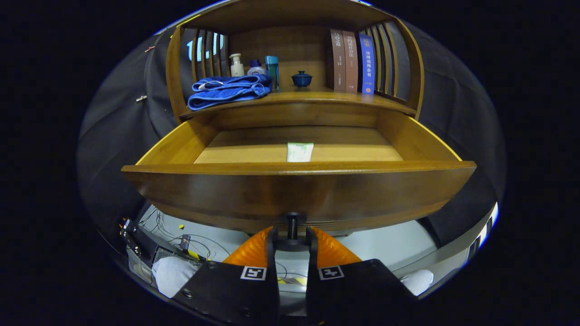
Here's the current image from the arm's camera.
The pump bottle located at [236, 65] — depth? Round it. 33 centimeters
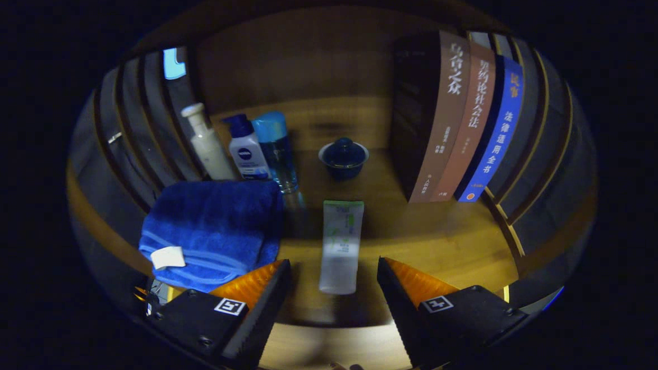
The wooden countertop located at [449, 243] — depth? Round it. 19 centimeters
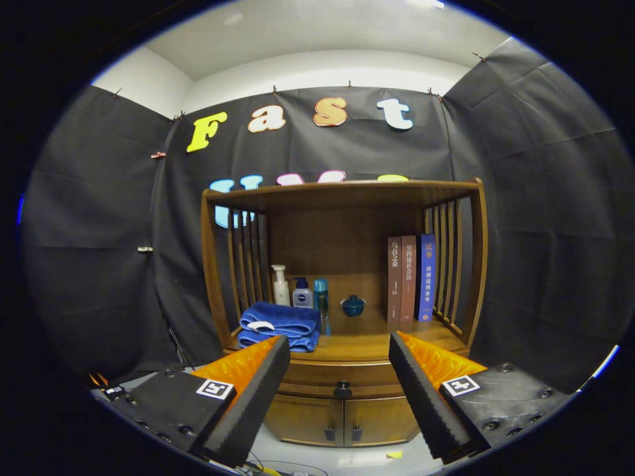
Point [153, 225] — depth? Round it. 108 centimeters
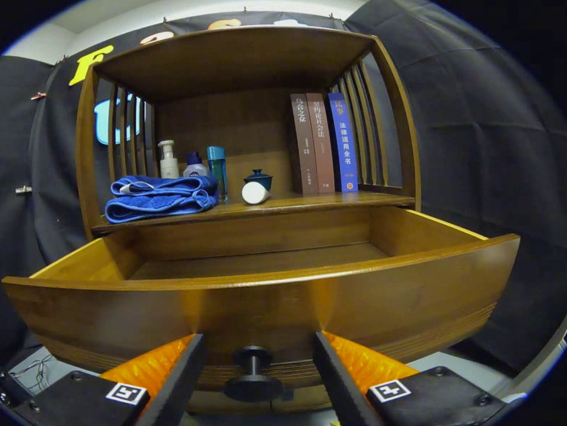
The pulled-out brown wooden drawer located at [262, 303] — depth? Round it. 12 centimeters
